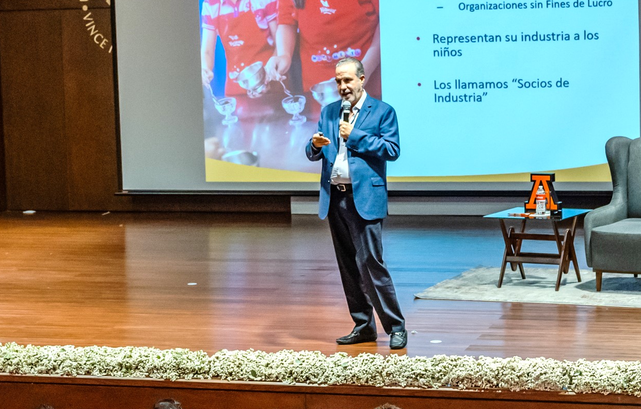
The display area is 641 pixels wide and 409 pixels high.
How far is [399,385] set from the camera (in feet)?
18.9

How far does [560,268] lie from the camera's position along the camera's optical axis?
25.4 ft

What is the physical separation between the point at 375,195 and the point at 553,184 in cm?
408

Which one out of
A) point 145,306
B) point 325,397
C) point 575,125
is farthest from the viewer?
point 575,125

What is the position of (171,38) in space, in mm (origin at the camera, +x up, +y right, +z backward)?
(1389, -1255, -11520)

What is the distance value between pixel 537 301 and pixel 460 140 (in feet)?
11.6

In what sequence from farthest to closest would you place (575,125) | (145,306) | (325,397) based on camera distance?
(575,125) → (145,306) → (325,397)

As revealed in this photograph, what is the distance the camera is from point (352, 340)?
20.7ft

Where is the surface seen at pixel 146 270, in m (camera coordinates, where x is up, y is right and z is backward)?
(-0.42, -1.12, -8.80)

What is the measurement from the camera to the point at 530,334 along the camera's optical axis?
256 inches

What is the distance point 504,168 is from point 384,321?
4.69 meters

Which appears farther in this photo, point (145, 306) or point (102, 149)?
point (102, 149)

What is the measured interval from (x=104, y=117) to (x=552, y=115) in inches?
152

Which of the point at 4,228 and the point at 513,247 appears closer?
the point at 513,247

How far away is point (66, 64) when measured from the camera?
1185cm

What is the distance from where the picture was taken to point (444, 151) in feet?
35.5

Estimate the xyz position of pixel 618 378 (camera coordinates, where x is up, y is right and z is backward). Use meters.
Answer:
(-0.70, 1.19, -5.49)

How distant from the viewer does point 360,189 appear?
6.13 m

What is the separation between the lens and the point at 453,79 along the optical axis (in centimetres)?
1071

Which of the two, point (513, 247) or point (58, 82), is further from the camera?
point (58, 82)

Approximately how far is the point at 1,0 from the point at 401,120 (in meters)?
3.78

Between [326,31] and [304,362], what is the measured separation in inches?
217

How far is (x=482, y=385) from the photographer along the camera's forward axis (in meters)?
5.64
